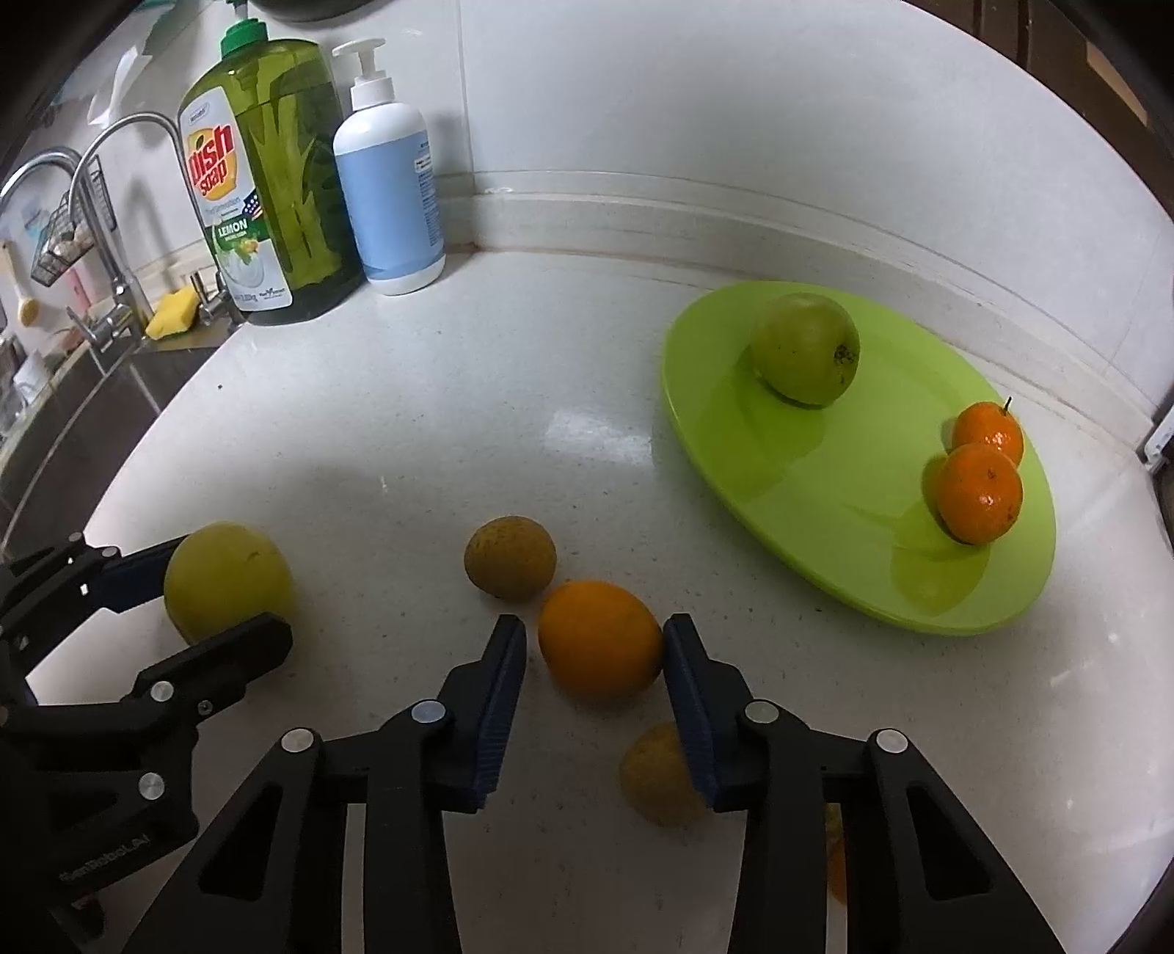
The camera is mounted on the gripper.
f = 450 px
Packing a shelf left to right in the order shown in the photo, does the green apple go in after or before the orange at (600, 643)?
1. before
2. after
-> 2
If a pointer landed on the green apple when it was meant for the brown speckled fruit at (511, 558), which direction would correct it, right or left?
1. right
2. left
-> 2
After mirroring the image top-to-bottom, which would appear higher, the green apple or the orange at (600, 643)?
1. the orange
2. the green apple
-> 1
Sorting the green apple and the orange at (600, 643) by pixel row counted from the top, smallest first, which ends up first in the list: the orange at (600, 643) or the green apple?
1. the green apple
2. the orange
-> 1
